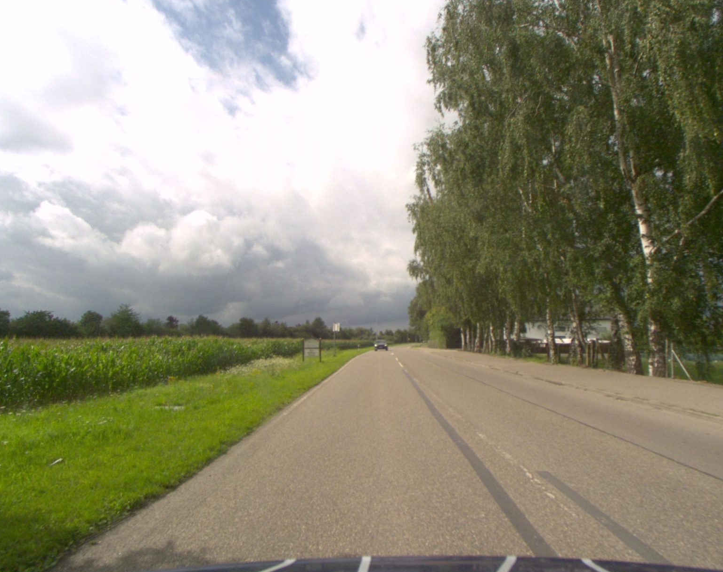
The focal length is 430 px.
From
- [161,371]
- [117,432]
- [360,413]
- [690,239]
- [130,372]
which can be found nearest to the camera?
[117,432]

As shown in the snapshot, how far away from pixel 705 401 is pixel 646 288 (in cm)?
419

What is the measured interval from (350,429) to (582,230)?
10.6 m

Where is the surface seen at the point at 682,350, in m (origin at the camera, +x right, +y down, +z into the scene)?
(9.31, 1.90, 12.16)

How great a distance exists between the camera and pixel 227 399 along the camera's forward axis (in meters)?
10.9

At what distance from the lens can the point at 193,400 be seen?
11156mm

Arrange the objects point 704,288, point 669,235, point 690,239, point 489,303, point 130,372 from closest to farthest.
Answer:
point 690,239
point 669,235
point 704,288
point 130,372
point 489,303

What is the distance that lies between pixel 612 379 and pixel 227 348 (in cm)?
1863

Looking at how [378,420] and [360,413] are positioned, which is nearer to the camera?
[378,420]

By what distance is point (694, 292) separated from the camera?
1114 cm

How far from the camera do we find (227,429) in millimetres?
7353

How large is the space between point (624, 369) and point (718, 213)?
5506mm

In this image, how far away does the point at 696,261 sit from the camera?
11881 mm

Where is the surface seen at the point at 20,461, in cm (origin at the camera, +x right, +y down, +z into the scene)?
(-427, 221, 518)

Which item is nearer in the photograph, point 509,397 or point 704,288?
point 509,397

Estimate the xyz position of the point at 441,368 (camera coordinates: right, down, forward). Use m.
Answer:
(4.06, 4.23, 21.33)

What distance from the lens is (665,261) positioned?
40.0ft

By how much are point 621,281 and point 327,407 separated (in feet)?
31.5

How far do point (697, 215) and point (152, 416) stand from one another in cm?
1327

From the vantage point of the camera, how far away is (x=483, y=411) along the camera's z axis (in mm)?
9114

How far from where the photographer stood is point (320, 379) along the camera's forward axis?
16026 millimetres

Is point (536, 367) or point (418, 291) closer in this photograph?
point (536, 367)

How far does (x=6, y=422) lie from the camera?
787 cm
